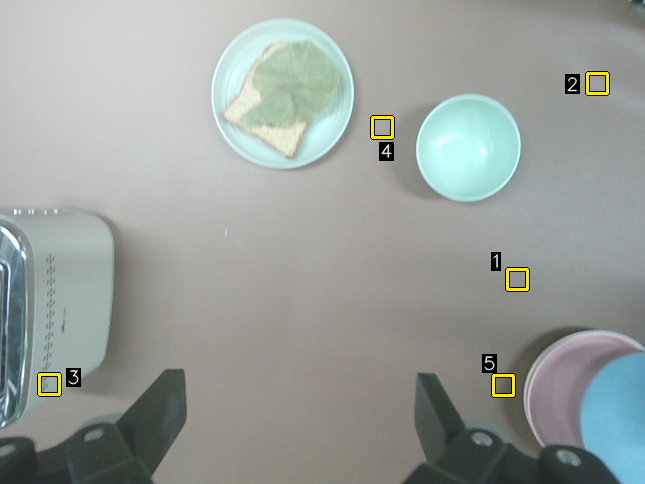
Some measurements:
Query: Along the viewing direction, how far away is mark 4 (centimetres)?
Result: 55.9
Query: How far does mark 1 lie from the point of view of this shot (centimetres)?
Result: 57.2
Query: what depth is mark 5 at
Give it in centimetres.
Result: 58.7
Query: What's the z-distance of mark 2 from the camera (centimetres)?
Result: 54.2
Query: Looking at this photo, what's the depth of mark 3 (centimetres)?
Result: 47.8
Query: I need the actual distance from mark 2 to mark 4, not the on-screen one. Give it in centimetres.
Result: 30.4
